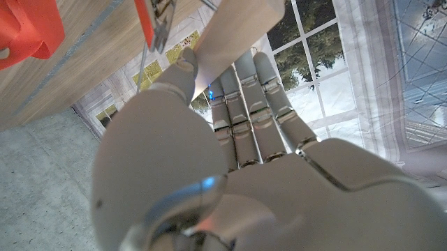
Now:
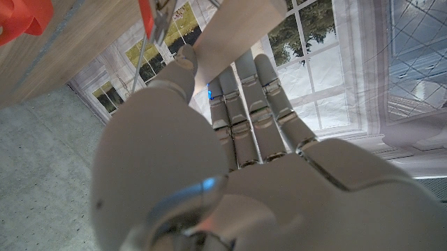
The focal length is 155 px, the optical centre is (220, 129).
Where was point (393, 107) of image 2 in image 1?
[411, 132]
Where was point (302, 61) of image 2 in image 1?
[311, 86]
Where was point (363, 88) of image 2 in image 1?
[377, 113]
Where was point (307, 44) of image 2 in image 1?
[316, 70]
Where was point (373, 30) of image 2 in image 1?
[383, 56]
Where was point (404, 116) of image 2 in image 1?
[424, 142]
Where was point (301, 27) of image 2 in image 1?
[309, 53]
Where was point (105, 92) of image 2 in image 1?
[109, 115]
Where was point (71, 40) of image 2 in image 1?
[80, 65]
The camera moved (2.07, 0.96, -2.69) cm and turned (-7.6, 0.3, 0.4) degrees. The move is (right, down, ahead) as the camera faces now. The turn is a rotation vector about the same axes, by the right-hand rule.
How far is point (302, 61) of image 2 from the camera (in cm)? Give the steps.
Same point in image 1: (311, 86)
Lens distortion: small, but non-square pixels can throw off triangulation
Depth ~ 48.3 cm
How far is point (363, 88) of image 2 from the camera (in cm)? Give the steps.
Same point in image 1: (377, 113)
Lens distortion: small
Without the rotation = (377, 113) rotated by (7.6, -0.3, -0.4) degrees = (379, 91)
Parallax in x = 379 - 363 = 16 px
Pixels from centre = 379 - 220 = 159 px
Depth = (focal length * move right - pixels from centre * move ahead) / parallax = (155 * 2.07 - 159 * (-2.69)) / 16 = (320.85 - (-427.71)) / 16 = 748.56 / 16 = 46.8 cm
